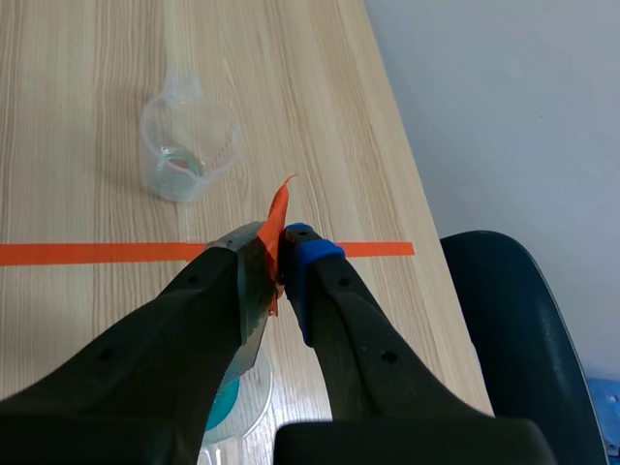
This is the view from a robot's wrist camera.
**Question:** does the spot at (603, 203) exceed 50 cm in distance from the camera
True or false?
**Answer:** true

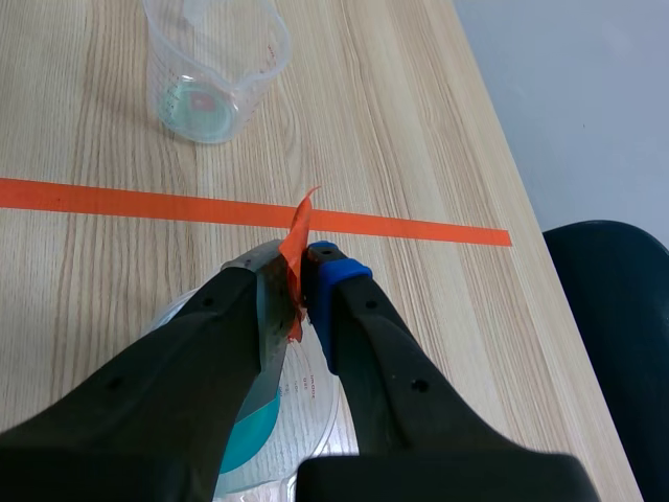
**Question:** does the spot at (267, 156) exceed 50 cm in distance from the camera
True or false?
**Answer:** false

